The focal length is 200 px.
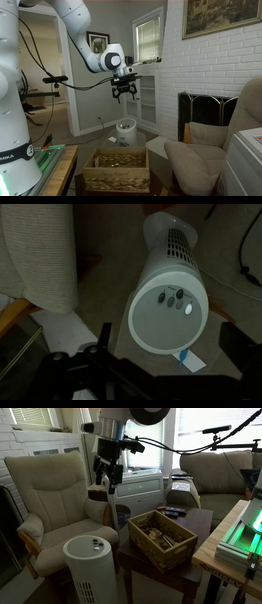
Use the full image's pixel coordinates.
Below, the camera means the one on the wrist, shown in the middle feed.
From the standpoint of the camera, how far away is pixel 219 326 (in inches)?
30.47

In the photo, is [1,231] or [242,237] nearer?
[1,231]

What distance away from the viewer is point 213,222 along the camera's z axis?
0.964 m

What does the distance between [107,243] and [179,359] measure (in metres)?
0.691

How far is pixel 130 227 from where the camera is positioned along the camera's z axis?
1.026 meters

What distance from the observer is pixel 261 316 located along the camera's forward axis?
114.6 centimetres

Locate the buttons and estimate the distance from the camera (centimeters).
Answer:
(171,302), 36.0 centimeters

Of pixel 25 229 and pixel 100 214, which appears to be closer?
pixel 25 229

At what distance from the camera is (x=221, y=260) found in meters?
1.040

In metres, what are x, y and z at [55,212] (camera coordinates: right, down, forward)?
(-0.215, -0.256, 0.572)

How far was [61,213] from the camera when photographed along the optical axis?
0.580 metres

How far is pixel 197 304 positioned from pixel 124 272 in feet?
2.652

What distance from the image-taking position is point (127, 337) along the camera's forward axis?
89.9cm

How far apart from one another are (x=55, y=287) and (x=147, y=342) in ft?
1.396

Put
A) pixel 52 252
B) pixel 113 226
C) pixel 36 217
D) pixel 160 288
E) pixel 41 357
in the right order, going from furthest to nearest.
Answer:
pixel 41 357 → pixel 113 226 → pixel 52 252 → pixel 36 217 → pixel 160 288

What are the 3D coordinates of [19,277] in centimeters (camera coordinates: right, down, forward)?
(-40.4, -8.8, 72.2)

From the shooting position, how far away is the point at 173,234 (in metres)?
0.690

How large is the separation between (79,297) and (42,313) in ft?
1.030
